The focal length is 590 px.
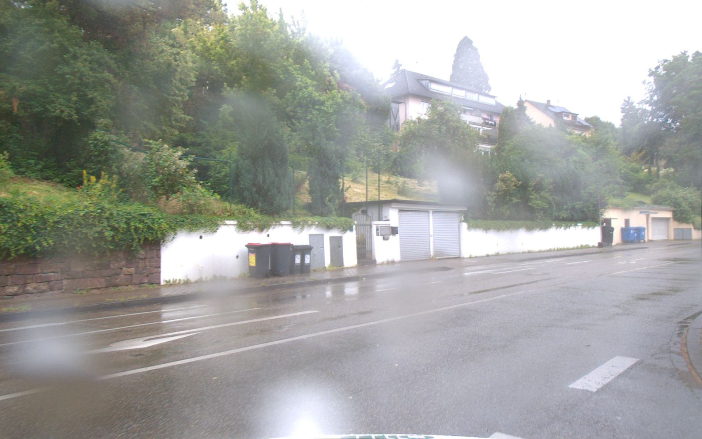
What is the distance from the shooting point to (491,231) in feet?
102

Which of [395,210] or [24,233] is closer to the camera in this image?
[24,233]

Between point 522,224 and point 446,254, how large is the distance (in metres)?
7.28

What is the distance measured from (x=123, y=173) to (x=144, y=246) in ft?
12.3

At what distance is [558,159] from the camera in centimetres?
4369

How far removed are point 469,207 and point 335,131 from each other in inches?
360

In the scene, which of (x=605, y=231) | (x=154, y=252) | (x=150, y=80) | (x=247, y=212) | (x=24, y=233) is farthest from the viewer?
(x=605, y=231)

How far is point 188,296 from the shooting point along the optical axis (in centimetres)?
1419

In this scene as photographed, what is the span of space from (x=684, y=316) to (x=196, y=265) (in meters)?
12.5

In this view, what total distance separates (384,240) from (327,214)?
11.1 ft

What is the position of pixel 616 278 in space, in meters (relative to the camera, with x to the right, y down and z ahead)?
(6.52, 1.50, 14.82)

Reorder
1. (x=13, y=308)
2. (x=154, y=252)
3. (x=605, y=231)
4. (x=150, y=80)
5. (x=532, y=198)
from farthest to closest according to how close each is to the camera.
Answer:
(x=605, y=231), (x=532, y=198), (x=150, y=80), (x=154, y=252), (x=13, y=308)

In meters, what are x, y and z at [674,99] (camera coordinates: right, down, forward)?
(40.50, -14.09, 75.18)

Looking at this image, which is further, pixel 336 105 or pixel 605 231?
pixel 605 231

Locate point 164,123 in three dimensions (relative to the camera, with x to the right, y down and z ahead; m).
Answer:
(-9.18, -4.22, 28.22)

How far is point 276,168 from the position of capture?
20139mm

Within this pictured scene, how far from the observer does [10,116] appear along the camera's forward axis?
17.5 meters

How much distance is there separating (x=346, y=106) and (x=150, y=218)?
1090 cm

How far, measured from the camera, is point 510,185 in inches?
1282

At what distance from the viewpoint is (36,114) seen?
60.7 ft

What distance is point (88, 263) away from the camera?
570 inches

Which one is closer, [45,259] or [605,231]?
[45,259]

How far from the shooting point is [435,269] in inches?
879
